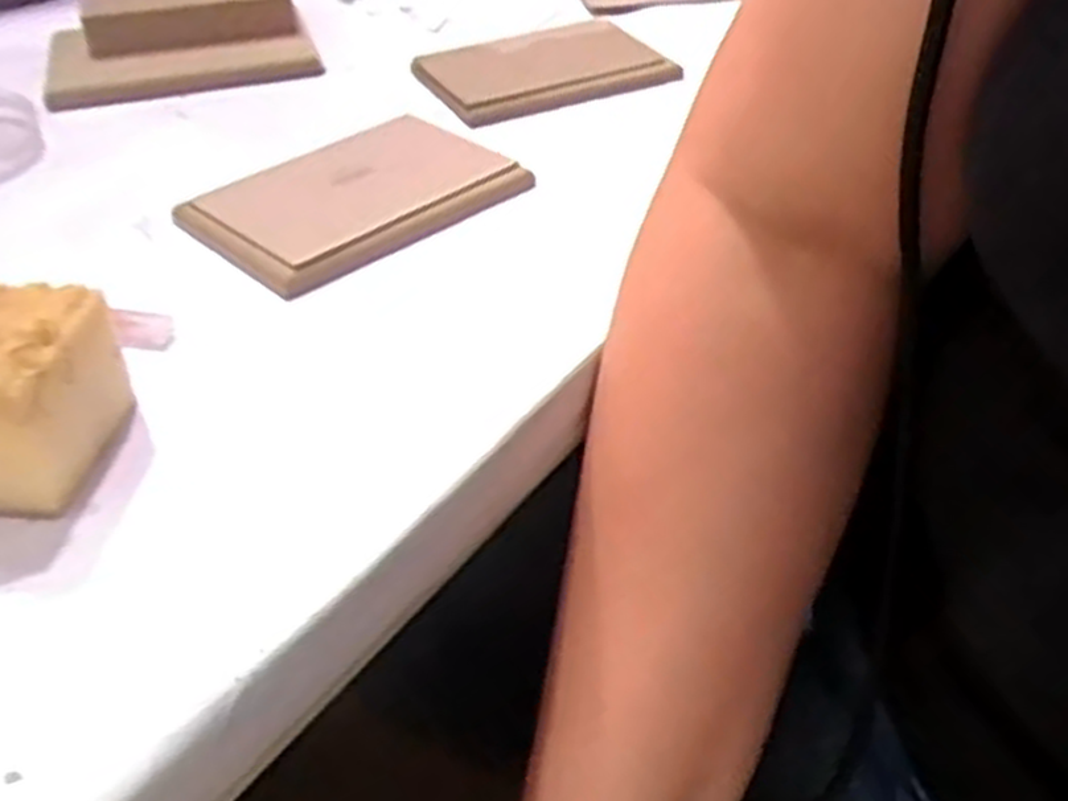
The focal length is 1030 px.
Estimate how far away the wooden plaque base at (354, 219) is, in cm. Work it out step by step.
Opposite edges: (174, 219), (534, 180)
True size ≈ 15.0 cm
Size in the image = √((534 − 174)² + (219 − 180)²) = 362 px
Depth = focal length × true size / size in the image = 1030 × 15.0 / 362 = 42.7 cm
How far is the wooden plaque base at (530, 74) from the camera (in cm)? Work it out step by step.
Opposite edges: (412, 62), (682, 75)
True size ≈ 14.0 cm
Size in the image = √((682 − 412)² + (75 − 62)²) = 270 px
Depth = focal length × true size / size in the image = 1030 × 14.0 / 270 = 53.4 cm
